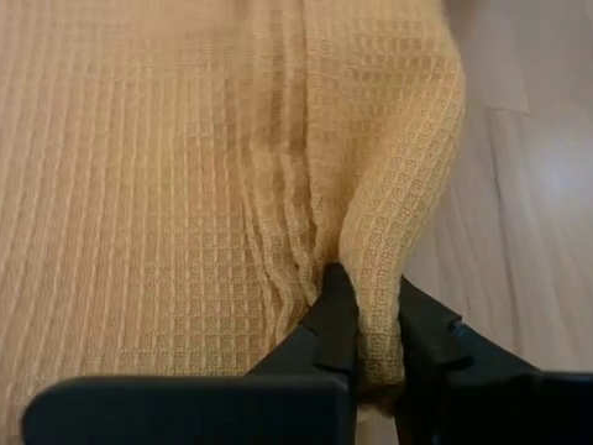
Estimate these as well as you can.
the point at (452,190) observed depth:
11.9 cm
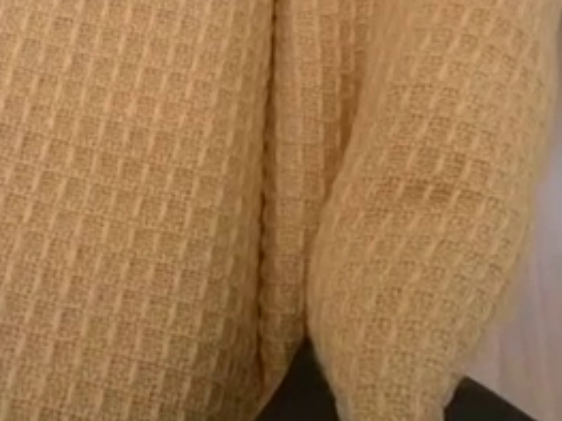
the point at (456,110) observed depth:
8.9 cm
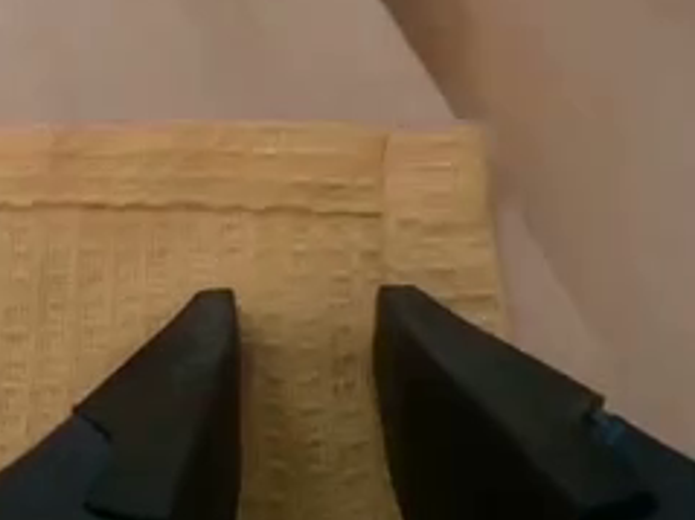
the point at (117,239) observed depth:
13.0 cm
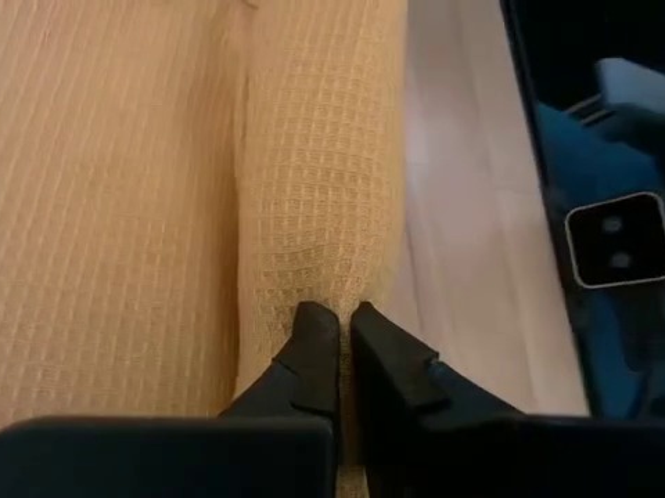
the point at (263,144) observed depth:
12.2 cm
